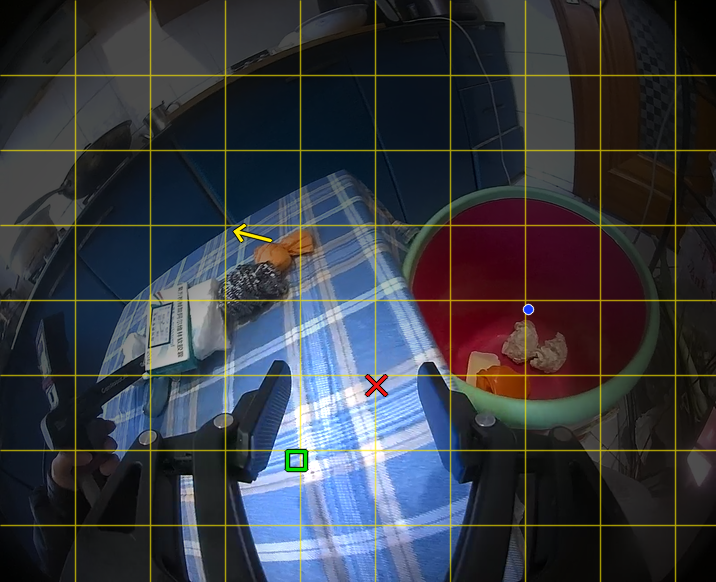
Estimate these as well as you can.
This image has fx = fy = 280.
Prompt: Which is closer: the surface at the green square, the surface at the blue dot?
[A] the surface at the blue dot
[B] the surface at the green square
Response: B

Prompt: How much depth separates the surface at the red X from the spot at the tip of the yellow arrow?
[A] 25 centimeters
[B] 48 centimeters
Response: A

